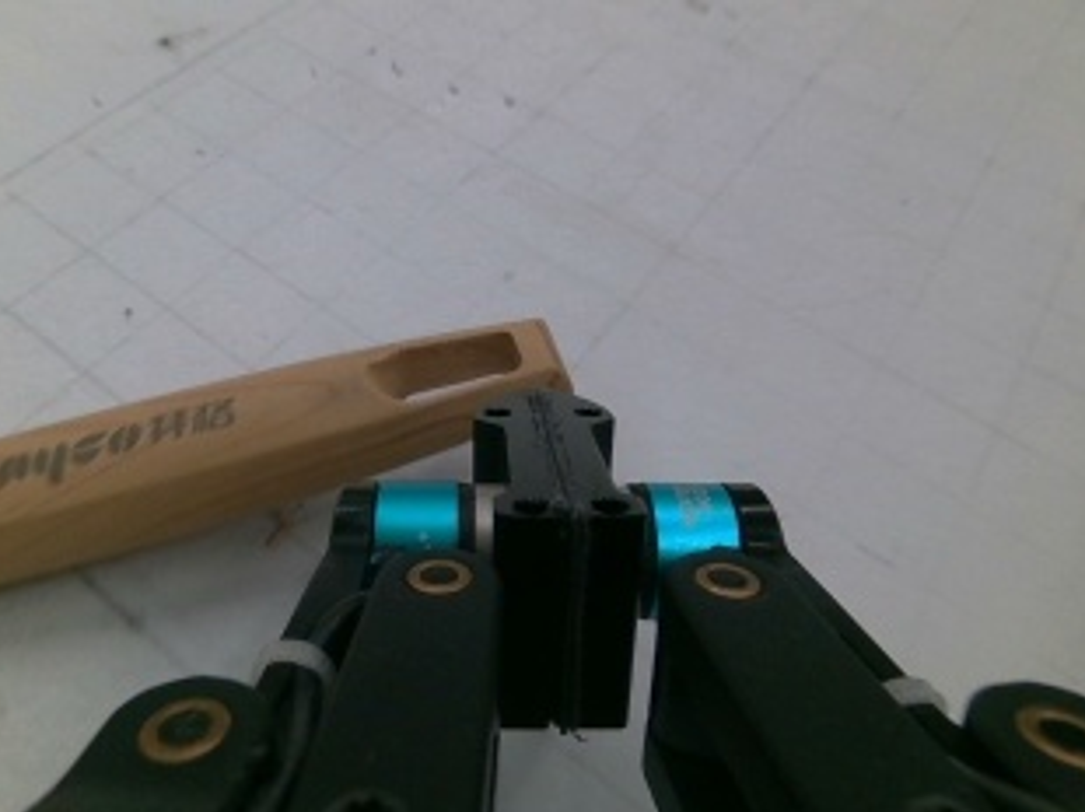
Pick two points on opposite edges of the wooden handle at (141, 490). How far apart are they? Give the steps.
True size ~ 2.0 cm
Endpoints: (119, 407), (154, 539)
Size in the image = sqrt((154 - 119)**2 + (539 - 407)**2) = 137 px
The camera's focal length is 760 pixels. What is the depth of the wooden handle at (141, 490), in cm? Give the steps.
Distance = focal length * true size / size in the image = 760 * 2.0 / 137 = 11.1 cm
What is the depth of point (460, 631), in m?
0.06
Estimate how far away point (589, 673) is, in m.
0.08
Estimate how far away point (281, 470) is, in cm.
11.2
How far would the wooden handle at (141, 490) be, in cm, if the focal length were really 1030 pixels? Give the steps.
Distance = focal length * true size / size in the image = 1030 * 2.0 / 137 = 15.0 cm
